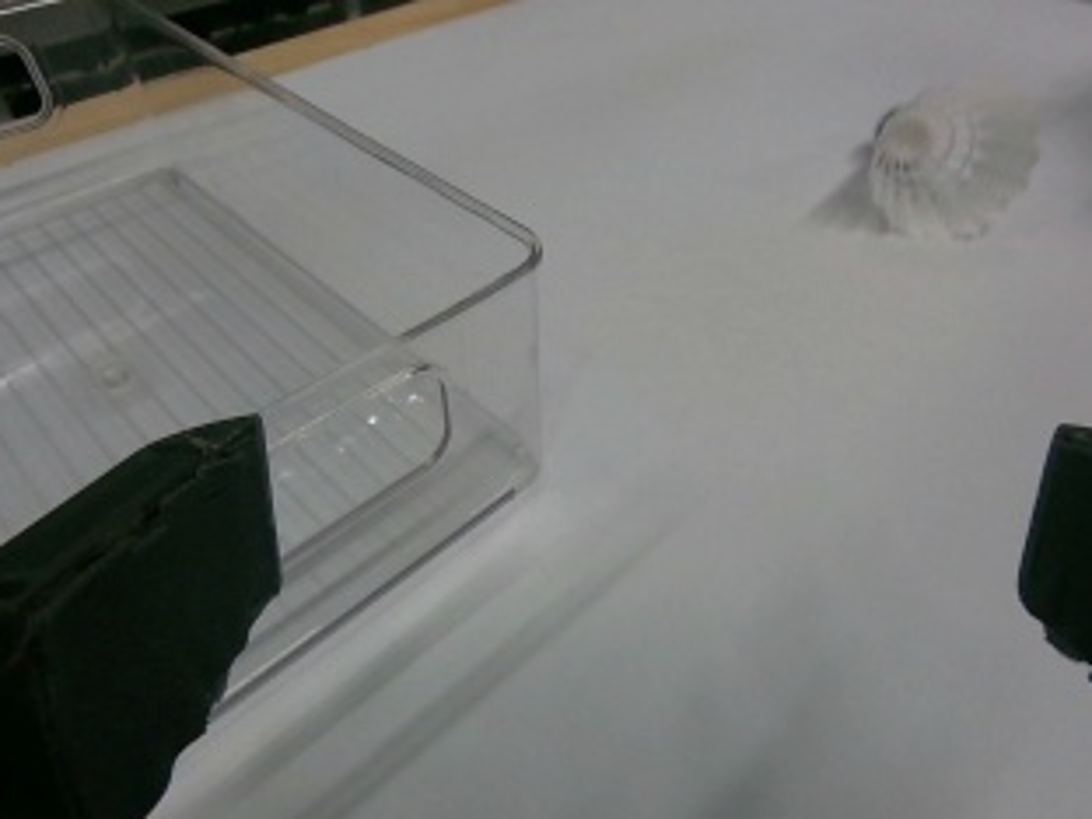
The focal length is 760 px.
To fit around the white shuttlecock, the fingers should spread 66 mm.
